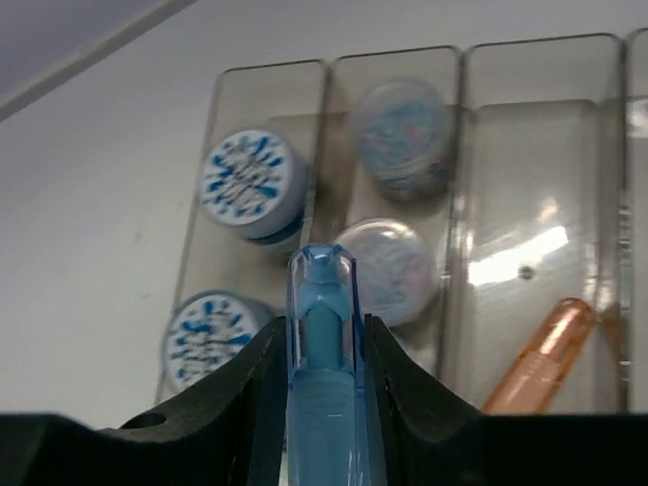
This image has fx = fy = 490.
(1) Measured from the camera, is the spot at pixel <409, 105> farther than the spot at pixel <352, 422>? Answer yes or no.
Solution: Yes
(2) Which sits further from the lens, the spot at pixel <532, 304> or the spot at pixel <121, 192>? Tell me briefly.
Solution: The spot at pixel <121, 192> is further.
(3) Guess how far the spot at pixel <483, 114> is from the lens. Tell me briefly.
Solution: The spot at pixel <483, 114> sits about 31.1 centimeters away.
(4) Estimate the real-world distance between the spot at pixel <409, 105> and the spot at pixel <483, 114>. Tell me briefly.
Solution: About 7.0 centimeters.
